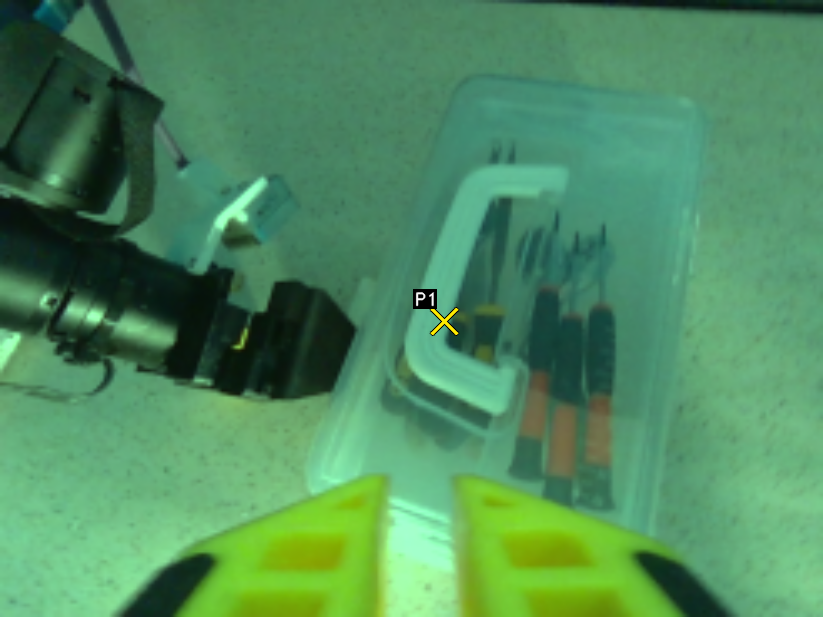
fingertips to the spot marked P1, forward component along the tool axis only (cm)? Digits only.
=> 14.3
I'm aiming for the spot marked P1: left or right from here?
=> right
